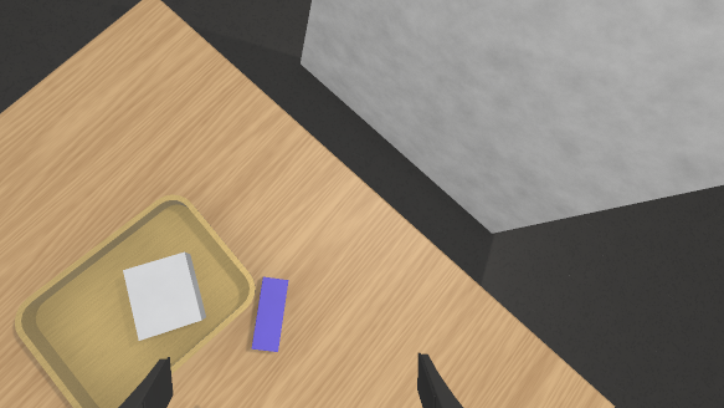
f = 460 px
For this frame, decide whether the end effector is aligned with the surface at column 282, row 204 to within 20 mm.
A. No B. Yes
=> A.
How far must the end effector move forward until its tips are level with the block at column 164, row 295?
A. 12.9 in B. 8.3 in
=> B.
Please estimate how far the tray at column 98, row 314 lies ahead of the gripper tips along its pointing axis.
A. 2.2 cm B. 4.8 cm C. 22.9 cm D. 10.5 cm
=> C.
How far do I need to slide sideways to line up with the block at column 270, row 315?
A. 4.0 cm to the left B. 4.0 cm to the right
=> A.
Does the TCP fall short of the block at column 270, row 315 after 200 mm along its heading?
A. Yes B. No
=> A.
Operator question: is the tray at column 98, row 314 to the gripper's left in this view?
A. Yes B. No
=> A.
